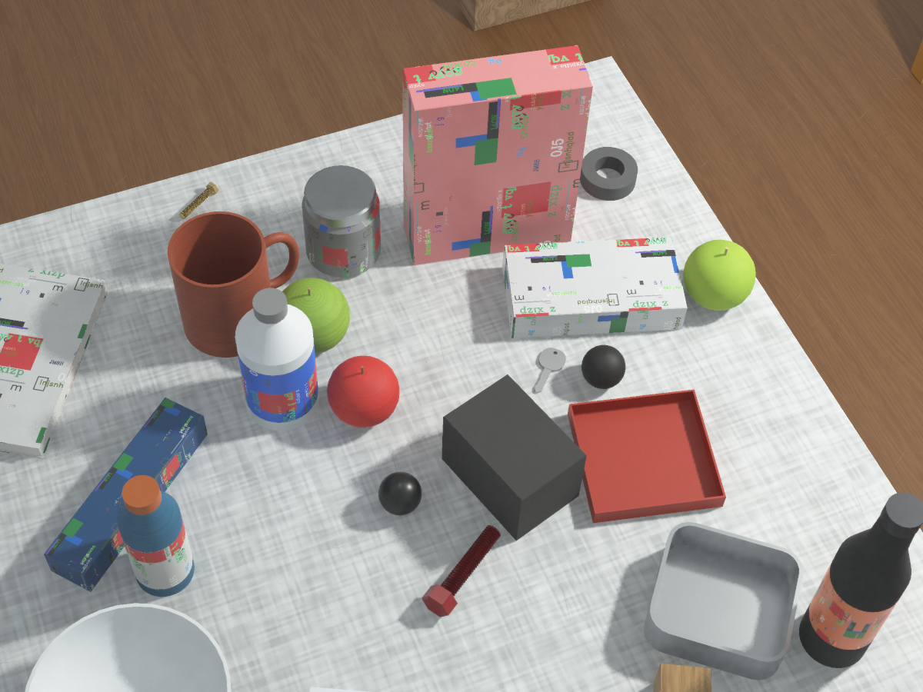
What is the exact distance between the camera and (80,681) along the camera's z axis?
122.6 cm

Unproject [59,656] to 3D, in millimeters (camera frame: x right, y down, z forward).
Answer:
(-333, 257, 1212)

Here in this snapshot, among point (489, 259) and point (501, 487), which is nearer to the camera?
point (501, 487)

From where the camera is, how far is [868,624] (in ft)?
3.915

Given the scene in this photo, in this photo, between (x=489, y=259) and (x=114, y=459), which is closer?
(x=114, y=459)

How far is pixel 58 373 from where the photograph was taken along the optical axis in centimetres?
139.7

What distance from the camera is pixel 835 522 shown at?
134.9cm

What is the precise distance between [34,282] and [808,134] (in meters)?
1.717

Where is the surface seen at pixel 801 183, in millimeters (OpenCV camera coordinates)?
(623, -298, 2679)

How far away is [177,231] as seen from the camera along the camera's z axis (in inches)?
54.25

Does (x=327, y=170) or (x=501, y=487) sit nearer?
(x=501, y=487)

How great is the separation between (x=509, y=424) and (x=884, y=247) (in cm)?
149.0

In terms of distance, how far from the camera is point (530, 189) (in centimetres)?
144.7

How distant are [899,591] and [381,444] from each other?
1.608 ft

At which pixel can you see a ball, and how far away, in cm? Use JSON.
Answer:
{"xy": [400, 493], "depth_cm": 131.1}

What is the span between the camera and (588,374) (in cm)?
140.3

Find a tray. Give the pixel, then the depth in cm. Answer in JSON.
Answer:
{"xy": [724, 600], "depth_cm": 129.8}

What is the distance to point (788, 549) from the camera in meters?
1.332

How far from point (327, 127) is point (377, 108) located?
0.105 m
